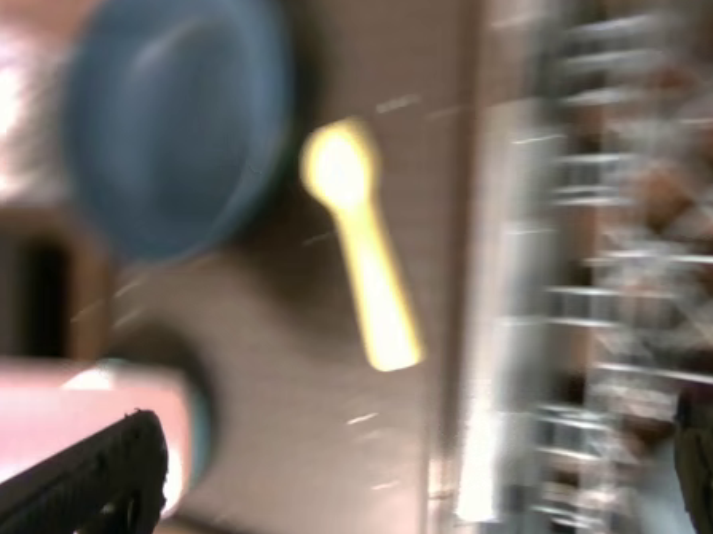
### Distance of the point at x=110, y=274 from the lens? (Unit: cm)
44.1

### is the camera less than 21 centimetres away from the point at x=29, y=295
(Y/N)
N.

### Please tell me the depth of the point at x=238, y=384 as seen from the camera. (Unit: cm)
37.5

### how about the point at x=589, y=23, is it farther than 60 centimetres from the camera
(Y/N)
N.

